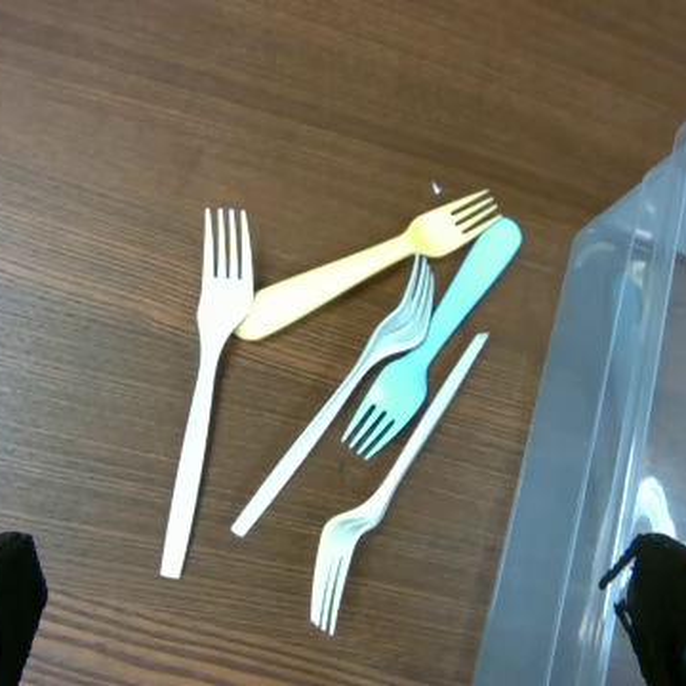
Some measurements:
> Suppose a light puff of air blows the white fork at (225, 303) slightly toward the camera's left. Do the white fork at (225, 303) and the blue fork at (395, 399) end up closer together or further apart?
Further apart.
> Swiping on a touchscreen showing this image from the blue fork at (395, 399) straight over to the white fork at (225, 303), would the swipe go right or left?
Left.
